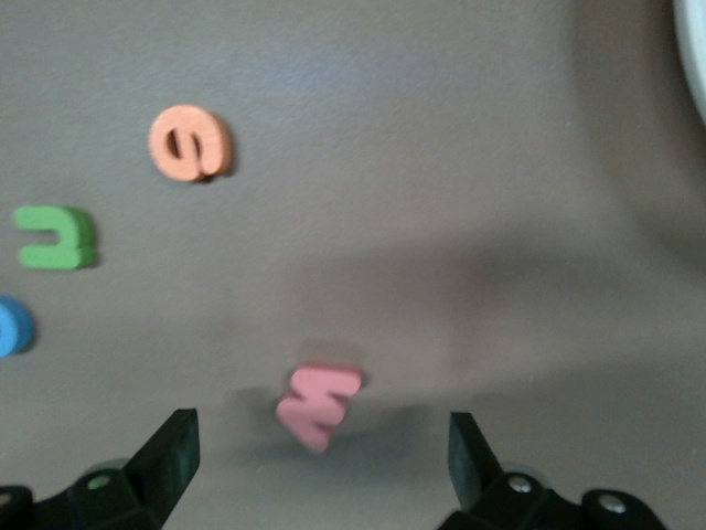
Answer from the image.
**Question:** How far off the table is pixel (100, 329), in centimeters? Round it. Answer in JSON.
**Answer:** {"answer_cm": 0}

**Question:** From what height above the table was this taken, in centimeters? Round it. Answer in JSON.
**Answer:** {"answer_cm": 15}

